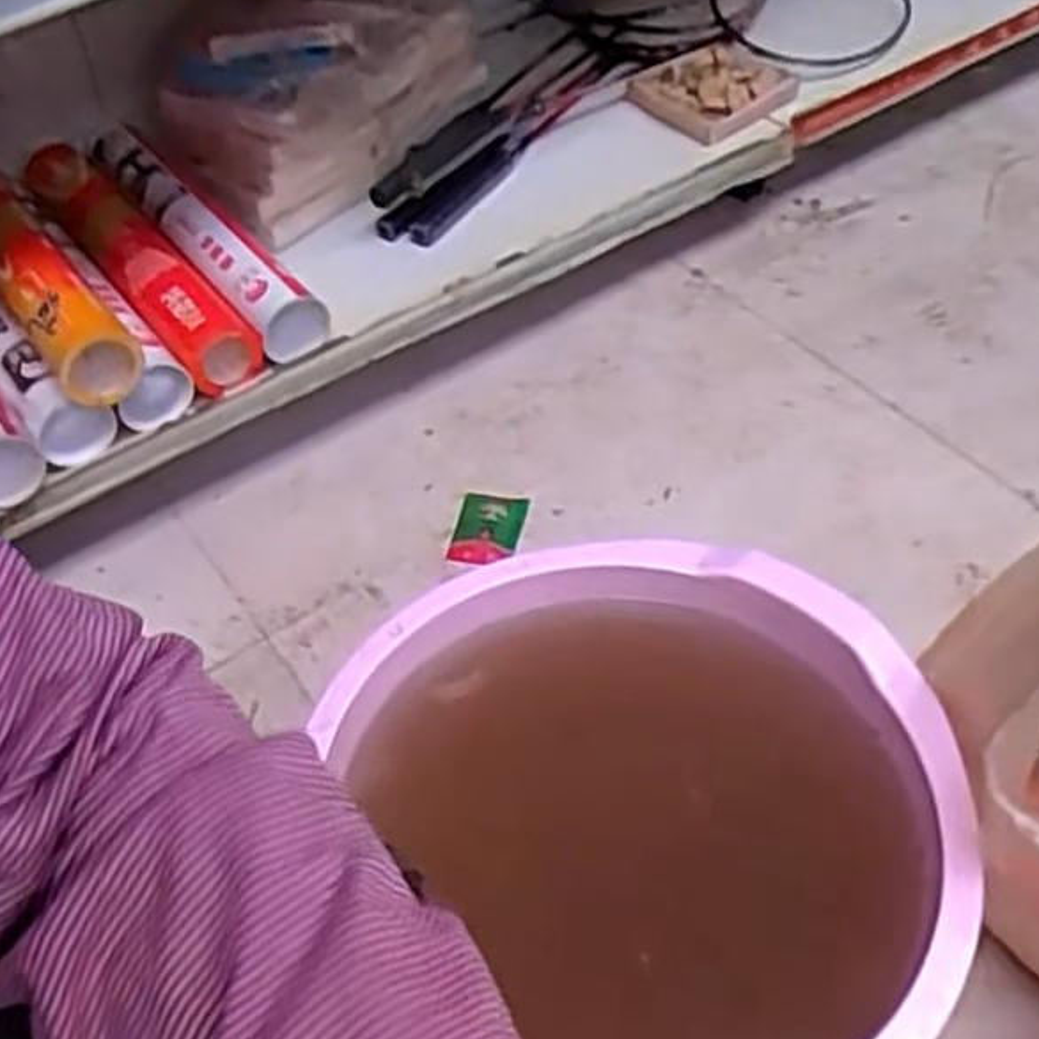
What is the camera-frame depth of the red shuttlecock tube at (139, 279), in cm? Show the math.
Edges: (43, 145), (245, 383)
Real span across the view ≈ 28.4 cm
Apparent span = √((245 - 43)² + (383 - 145)²) = 312 px
Focal length ≈ 1190 px
Distance = focal length × real span / apparent span = 1190 × 28.4 / 312 = 108.3 cm
